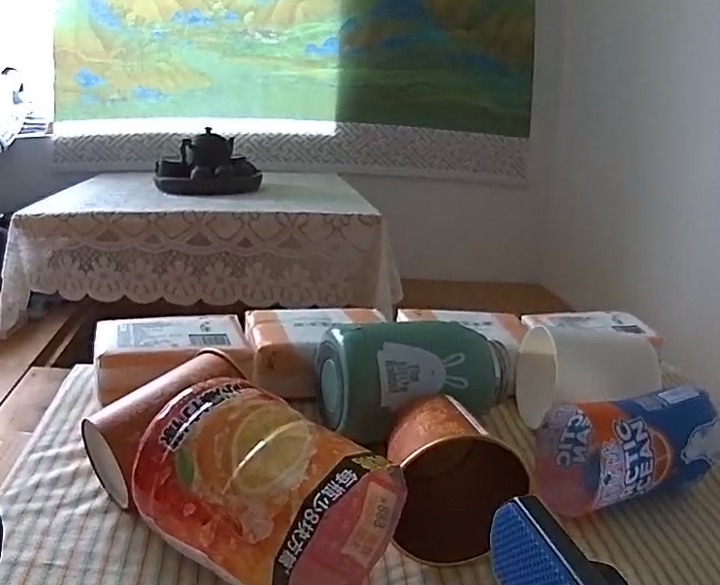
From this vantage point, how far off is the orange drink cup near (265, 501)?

Close to 21 cm.

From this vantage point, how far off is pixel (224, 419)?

Close to 24 cm.

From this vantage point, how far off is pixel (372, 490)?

Close to 23 cm.

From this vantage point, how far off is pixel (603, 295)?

Close to 158 cm.

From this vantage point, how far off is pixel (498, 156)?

Close to 183 cm.

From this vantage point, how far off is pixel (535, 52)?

Close to 173 cm.

